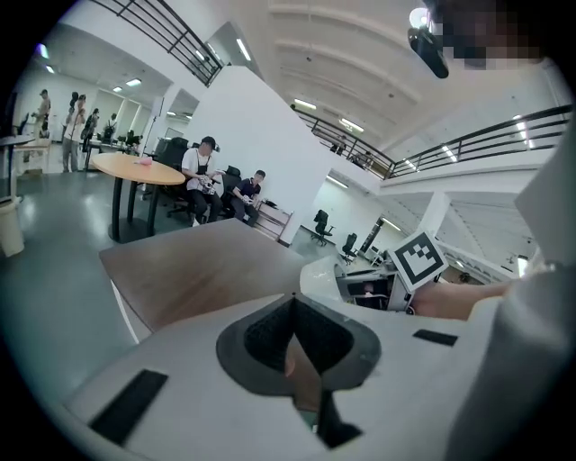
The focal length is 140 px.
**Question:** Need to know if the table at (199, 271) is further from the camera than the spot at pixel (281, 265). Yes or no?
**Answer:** No

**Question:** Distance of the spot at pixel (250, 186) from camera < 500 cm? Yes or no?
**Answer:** Yes

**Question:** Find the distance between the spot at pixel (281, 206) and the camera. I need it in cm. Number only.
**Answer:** 286.2

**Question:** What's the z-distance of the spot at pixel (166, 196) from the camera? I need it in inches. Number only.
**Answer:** 82.9

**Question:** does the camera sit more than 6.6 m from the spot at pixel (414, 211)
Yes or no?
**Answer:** No

